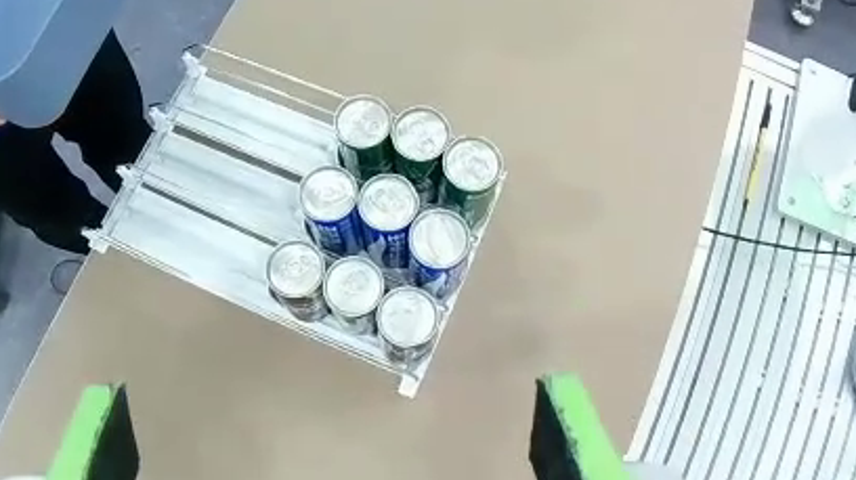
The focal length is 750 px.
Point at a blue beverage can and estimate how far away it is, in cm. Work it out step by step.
Pixel: (441, 237)
Edge pixels: (412, 253), (466, 253)
Size in pixels = 466 − 412 = 54 px
True size ≈ 4.6 cm
Distance from the camera = focal length × true size ÷ size in pixels = 750 × 4.6 ÷ 54 = 63.9 cm
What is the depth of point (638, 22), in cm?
84.0
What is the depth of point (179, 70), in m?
1.937
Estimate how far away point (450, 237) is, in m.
0.617
